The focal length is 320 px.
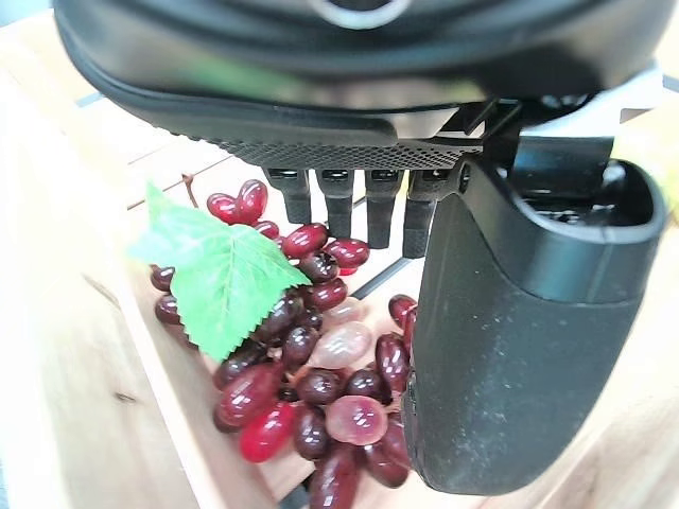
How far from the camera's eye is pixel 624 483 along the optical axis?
142 millimetres

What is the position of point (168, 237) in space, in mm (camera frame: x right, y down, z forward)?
(-86, -14, 149)

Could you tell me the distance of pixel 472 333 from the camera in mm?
62

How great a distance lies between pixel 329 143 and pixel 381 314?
0.503ft

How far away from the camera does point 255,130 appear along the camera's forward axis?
0.061 metres

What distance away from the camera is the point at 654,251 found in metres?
0.047

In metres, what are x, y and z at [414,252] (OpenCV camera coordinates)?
(0.028, -0.006, 0.150)

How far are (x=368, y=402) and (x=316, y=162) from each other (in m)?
0.106

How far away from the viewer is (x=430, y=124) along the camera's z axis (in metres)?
0.062

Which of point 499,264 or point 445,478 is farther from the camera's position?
point 445,478

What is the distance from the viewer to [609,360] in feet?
0.182

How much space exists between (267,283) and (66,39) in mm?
124

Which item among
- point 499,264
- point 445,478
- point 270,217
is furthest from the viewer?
point 270,217

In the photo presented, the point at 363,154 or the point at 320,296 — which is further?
the point at 320,296

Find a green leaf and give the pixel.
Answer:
(218, 271)

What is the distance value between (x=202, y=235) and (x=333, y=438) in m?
0.111

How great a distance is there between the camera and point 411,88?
0.051 metres

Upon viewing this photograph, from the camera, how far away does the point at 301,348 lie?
16.6cm
